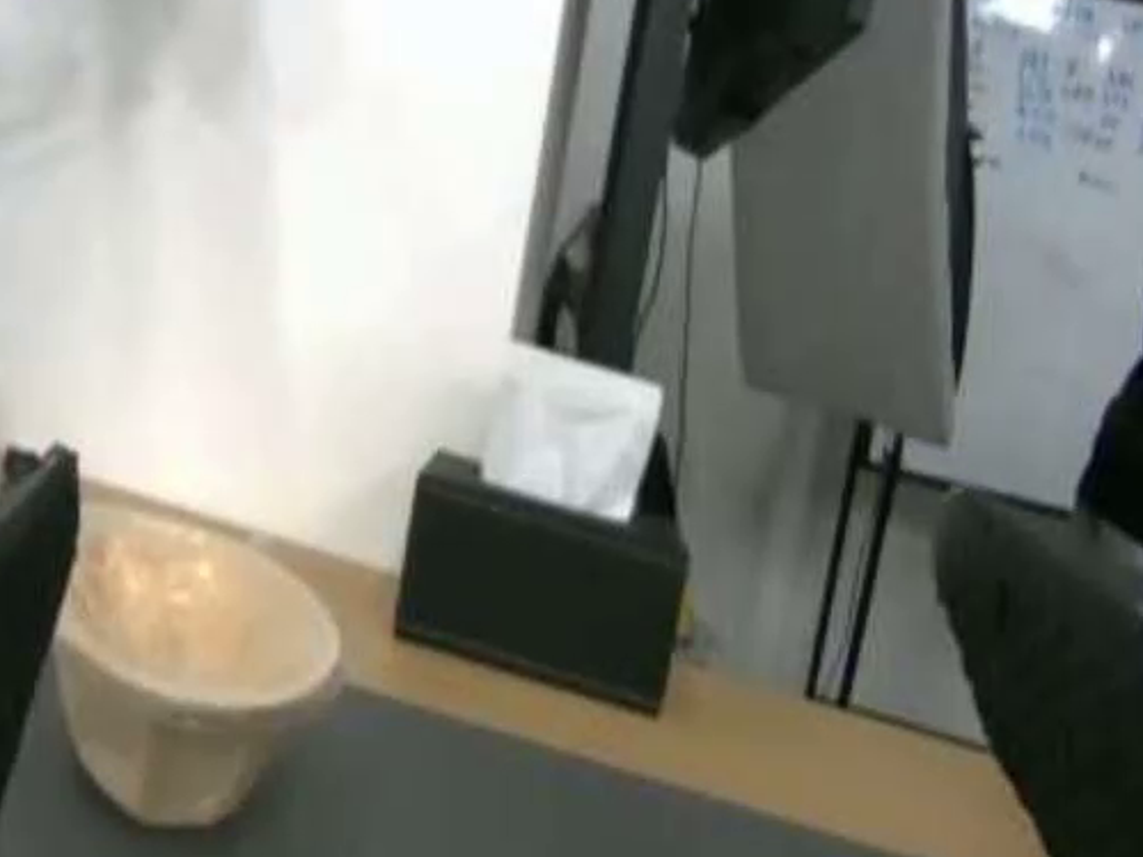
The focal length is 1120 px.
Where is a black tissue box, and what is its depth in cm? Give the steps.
Pixel: (523, 585)
Endpoints: (409, 540), (677, 621)
Size in pixels = √((677 - 409)² + (621 - 540)²) = 280 px
Physical size ≈ 19.0 cm
Distance = focal length · physical size / size in pixels = 1120 · 19.0 / 280 = 76.0 cm
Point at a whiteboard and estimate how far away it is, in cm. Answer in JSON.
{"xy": [1080, 69], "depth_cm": 244.5}
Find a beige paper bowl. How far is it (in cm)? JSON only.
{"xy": [193, 647], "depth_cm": 58.8}
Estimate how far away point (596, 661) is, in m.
0.778
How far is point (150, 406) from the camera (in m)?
0.976
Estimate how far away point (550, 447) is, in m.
0.839
